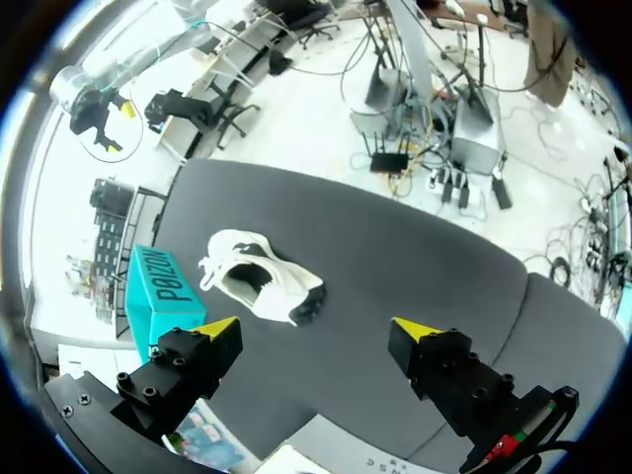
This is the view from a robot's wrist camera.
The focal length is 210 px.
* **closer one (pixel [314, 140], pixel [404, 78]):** pixel [404, 78]
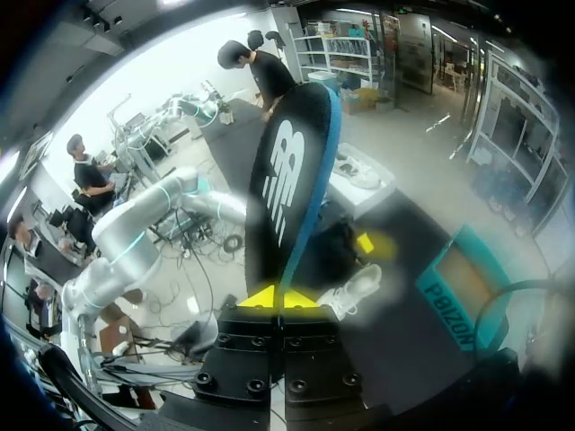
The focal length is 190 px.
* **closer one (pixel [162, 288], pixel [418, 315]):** pixel [418, 315]
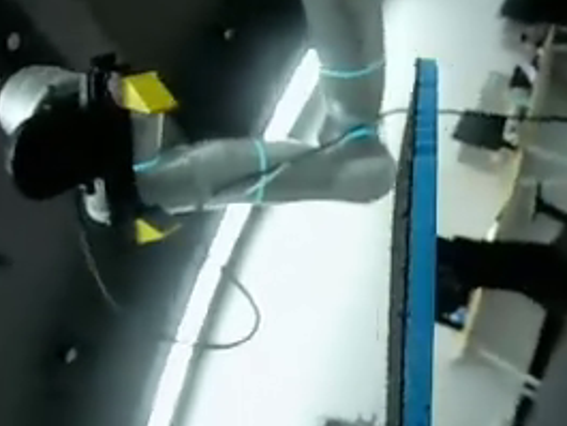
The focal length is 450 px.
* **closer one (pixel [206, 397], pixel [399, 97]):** pixel [206, 397]
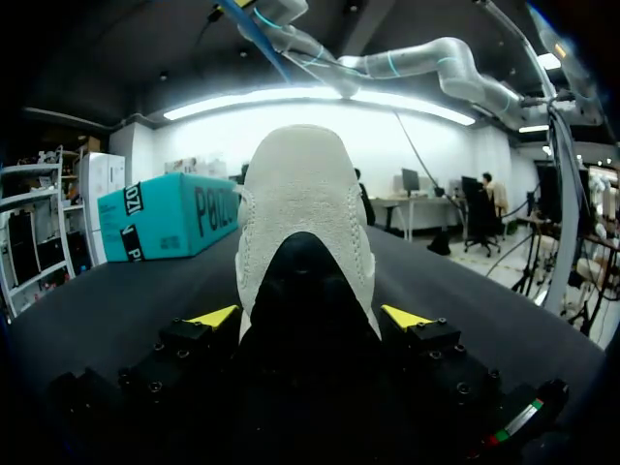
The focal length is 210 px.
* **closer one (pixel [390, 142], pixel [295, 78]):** pixel [295, 78]
